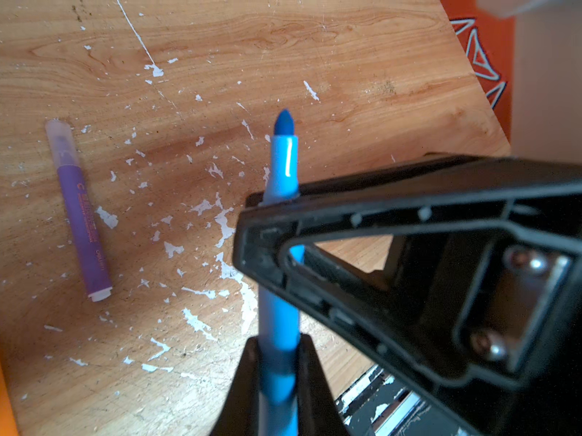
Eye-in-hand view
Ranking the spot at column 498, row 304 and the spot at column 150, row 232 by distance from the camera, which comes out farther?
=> the spot at column 150, row 232
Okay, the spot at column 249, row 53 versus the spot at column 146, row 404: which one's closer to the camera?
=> the spot at column 146, row 404
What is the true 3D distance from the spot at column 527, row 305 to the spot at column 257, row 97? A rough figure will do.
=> 271 mm
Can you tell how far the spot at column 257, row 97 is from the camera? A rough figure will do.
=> 270 mm
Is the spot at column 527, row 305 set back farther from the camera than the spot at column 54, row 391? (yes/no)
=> no
